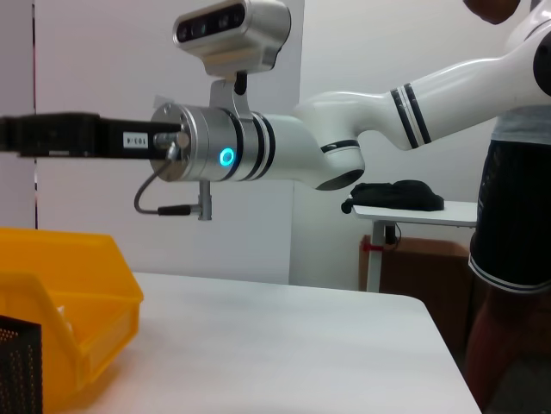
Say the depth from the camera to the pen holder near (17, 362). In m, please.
0.30 meters
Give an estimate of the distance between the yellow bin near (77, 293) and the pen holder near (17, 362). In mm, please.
227 millimeters
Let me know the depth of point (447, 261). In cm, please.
245 centimeters
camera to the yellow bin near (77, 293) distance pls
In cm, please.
53 centimeters
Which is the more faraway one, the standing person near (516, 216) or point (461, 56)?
point (461, 56)
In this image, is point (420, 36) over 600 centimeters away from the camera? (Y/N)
N
